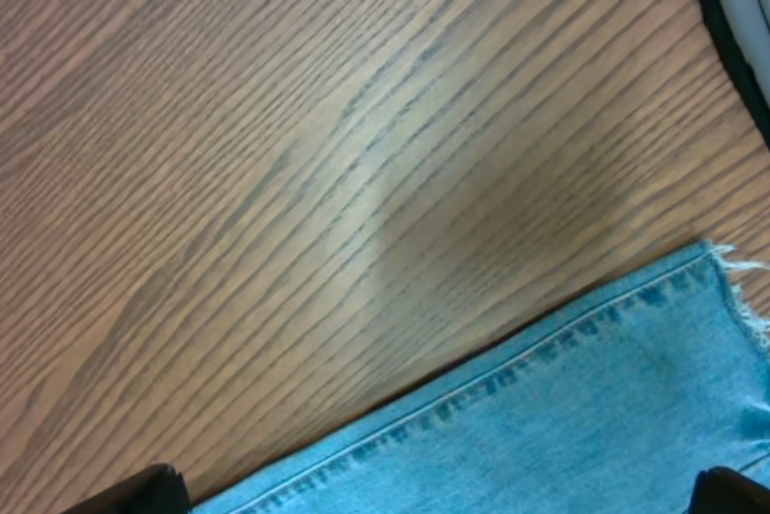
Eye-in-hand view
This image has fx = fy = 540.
Q1. Would lifting the denim seen at [503, 488] straight up in the picture leave it on the left side of the image?
A: yes B: no
A1. B

Q2. Would the denim seen at [503, 488] survive a crop that discards the right half of the image?
A: no B: yes
A2. A

